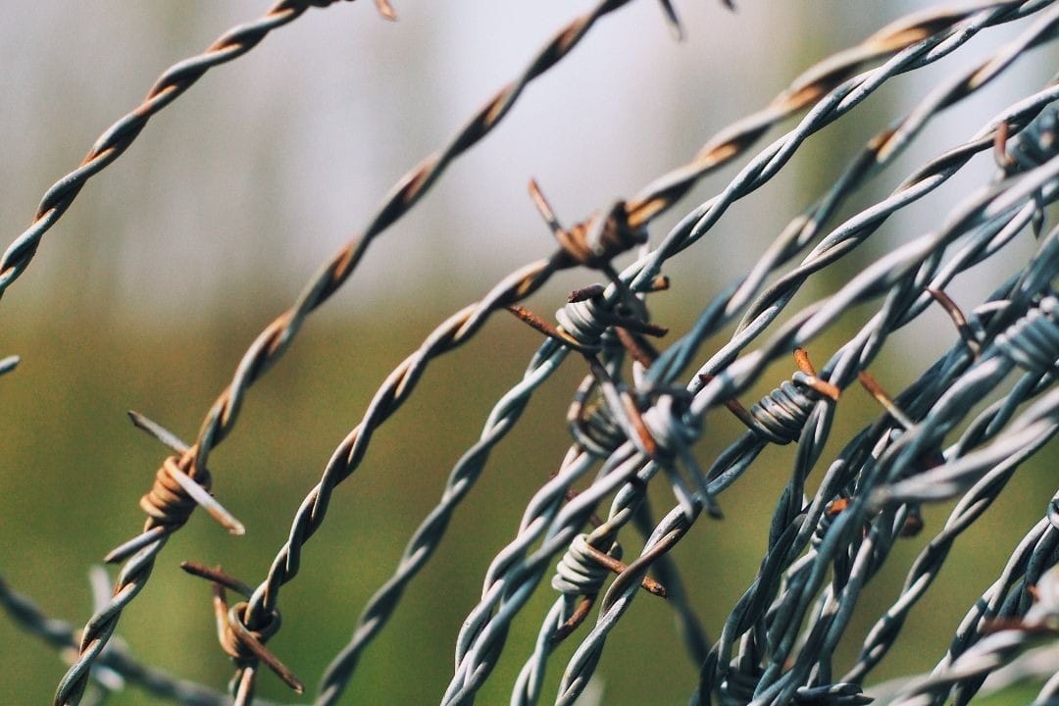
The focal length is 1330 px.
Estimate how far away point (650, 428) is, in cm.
21.4
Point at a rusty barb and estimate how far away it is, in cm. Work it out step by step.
Position in the image: (174, 493)
Opposite edges: (170, 531), (179, 438)
Span in the image = sqrt((179 - 170)^2 + (531 - 438)^2) = 93 px
Actual span ≈ 1.7 cm
Depth = focal length * actual span / span in the image = 1330 * 1.7 / 93 = 24.3 cm
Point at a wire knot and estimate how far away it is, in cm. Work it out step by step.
Position in the image: (786, 408)
Opposite edges: (759, 435), (818, 378)
Span in the image = sqrt((818 - 759)^2 + (435 - 378)^2) = 82 px
Actual span ≈ 1.5 cm
Depth = focal length * actual span / span in the image = 1330 * 1.5 / 82 = 24.3 cm
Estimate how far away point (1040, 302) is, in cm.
22.1
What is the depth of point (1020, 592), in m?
0.265
